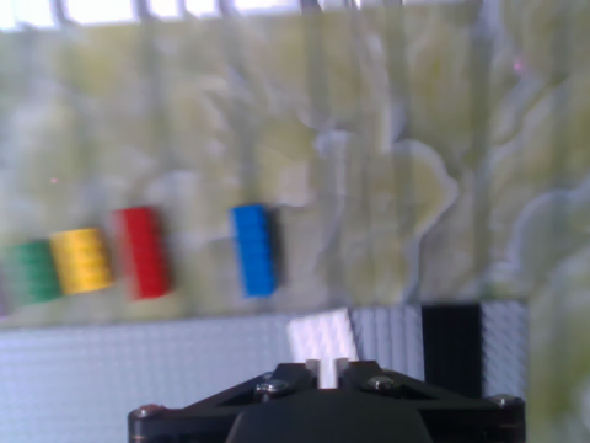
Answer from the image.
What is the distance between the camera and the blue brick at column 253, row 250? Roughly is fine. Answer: About 0.33 m.
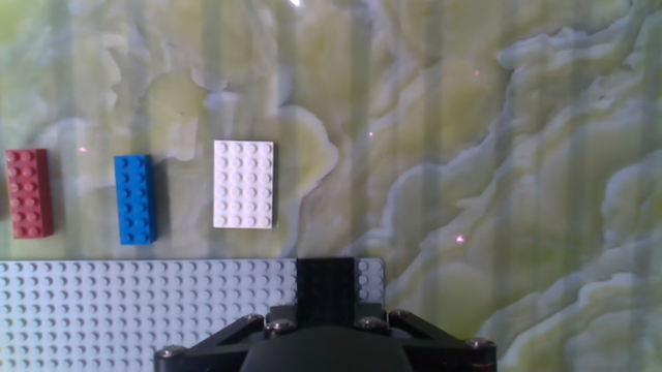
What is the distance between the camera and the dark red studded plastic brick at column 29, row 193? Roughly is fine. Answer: About 0.25 m.
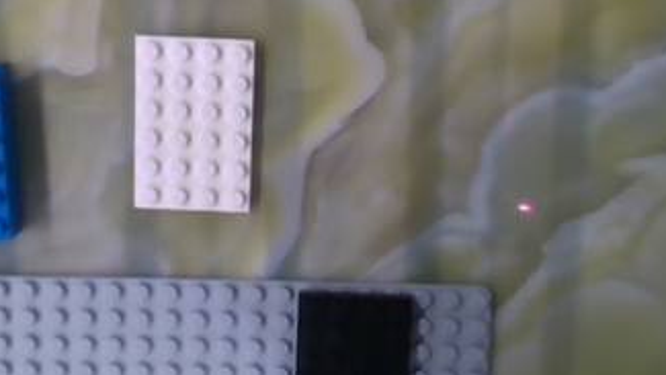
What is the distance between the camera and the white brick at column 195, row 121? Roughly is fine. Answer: About 0.25 m.
